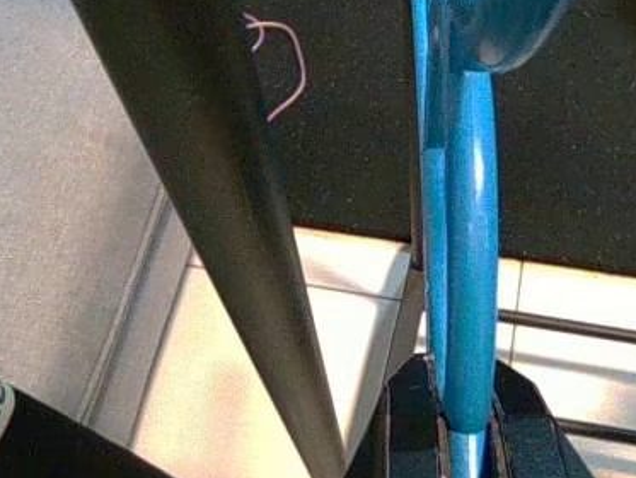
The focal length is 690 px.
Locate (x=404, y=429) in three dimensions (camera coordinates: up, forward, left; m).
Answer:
(-0.022, 0.078, -0.010)

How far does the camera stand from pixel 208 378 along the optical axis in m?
0.822

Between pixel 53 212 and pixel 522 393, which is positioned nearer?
pixel 522 393

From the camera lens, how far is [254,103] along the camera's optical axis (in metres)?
0.097

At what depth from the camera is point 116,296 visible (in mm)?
550

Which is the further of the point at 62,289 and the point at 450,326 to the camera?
the point at 62,289

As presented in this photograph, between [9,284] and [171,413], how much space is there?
35.6 centimetres

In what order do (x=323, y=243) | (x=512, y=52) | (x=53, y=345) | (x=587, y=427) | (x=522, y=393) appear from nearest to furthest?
(x=512, y=52), (x=522, y=393), (x=53, y=345), (x=587, y=427), (x=323, y=243)

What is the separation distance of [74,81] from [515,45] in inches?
22.67

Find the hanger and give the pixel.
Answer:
(461,207)

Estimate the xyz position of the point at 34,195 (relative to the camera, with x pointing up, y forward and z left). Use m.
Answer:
(0.031, 0.531, 0.203)

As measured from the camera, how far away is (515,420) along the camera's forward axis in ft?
0.260

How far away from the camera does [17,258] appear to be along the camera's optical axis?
50.5 cm

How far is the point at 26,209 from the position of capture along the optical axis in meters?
0.525

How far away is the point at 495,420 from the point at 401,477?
0.014 meters

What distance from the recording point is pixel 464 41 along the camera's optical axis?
0.067 meters

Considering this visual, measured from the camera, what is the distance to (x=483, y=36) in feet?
0.209

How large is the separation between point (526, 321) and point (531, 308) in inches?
1.44
